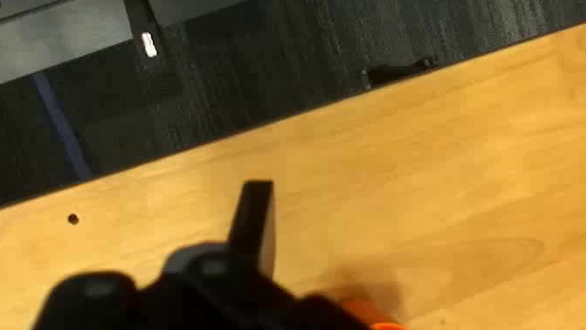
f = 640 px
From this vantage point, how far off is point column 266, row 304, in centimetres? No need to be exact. 10
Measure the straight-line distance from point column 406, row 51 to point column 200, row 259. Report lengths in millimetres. 1352
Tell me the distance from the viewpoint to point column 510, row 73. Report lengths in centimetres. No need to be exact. 58
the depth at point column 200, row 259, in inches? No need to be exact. 5
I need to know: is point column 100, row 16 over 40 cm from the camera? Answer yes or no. Yes
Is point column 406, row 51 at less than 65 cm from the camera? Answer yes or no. No
